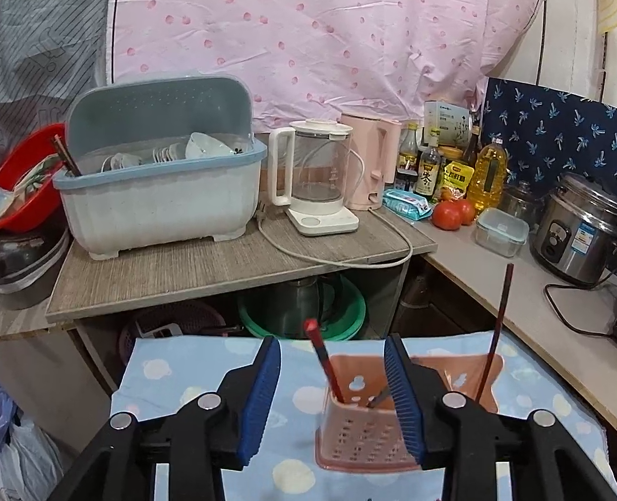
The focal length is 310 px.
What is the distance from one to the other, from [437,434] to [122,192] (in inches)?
20.79

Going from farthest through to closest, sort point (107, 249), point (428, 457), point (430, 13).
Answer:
point (430, 13), point (107, 249), point (428, 457)

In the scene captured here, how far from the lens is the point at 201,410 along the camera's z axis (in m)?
0.07

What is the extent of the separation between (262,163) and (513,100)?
97.4cm

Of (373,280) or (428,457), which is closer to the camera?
(428,457)

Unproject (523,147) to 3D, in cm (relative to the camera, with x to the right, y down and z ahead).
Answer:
(79.8, -39.7, 91.3)

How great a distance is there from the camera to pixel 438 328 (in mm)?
832

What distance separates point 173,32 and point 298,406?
0.79m

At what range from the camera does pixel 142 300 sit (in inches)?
17.24

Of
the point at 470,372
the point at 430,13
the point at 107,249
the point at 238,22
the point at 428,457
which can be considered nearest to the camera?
the point at 428,457

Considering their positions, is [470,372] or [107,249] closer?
[470,372]

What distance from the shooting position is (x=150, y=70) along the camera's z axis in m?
0.56

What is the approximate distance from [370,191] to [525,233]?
443 millimetres

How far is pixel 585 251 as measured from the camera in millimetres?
543

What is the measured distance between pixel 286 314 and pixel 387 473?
51.7 centimetres

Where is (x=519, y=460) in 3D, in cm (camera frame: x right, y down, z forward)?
(5.4, 5.5, 5.3)

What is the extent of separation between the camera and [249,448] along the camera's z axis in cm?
6.7

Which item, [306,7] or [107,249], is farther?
[306,7]

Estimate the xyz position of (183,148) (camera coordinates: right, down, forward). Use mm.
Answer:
(-284, -230, 633)

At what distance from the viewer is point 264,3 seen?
1.883ft

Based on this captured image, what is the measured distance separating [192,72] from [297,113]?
0.30 m

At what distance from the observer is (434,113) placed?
988 mm

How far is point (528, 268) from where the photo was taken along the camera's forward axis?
0.66 metres
